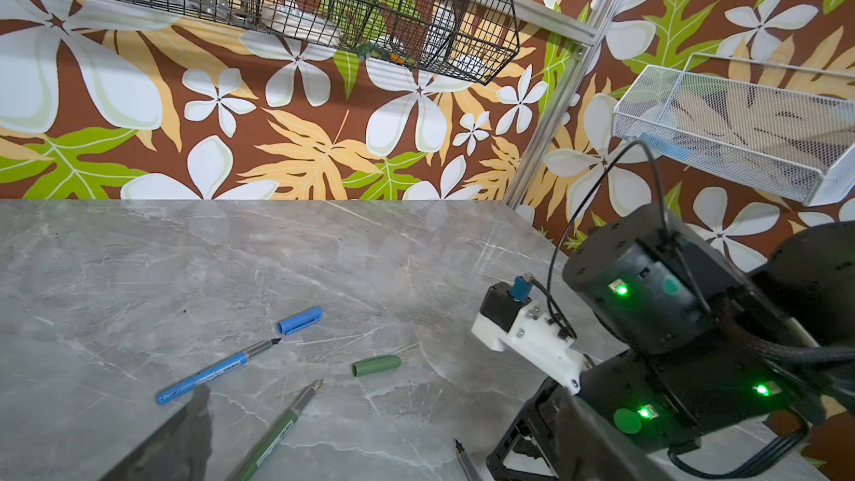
How should the jaws travel relative to themselves to get to the dark green stick pen near 262,451? Tell me briefly.
Answer: Looks like 10.3 cm left, 21.0 cm down and 12.1 cm forward.
Advance the TCP 50 cm along its approach direction: would it remain short of the green cap near 386,362? (yes/no)
Answer: no
gripper has to go right for the blue pen near 234,360? (yes/no)
Answer: no
lateral offset of the blue cap near 310,317 from the gripper fingers? Tell me briefly.
Answer: Approximately 8.8 cm left.
how far ahead of the gripper tips is the blue pen near 234,360 along its axis
Tell me briefly.
Answer: The blue pen near 234,360: 19.4 cm.
How far apart sideways are the gripper tips and the green cap near 386,362, and in what direction? Tell me briefly.
Answer: From here, 0.5 cm right.
